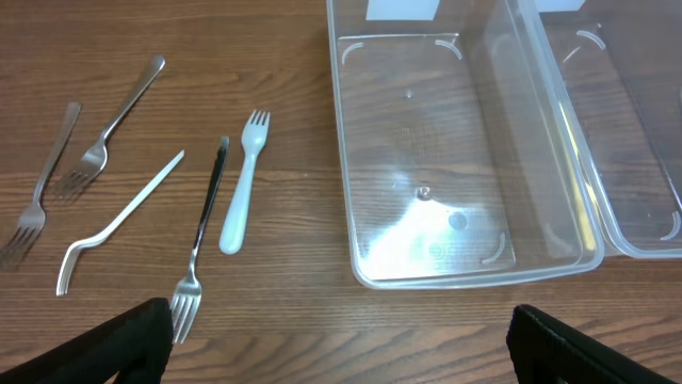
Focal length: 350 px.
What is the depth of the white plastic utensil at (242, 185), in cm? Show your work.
Actual span ≈ 15.6 cm
Edge pixels: (227, 254), (260, 111)
Apparent span = √((260 - 227)² + (254 - 111)²) = 147 px
Distance = focal length · actual span / apparent span = 350 · 15.6 / 147 = 37.1 cm
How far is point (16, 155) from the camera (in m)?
0.352
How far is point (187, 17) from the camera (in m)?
0.421
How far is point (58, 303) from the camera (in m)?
0.307
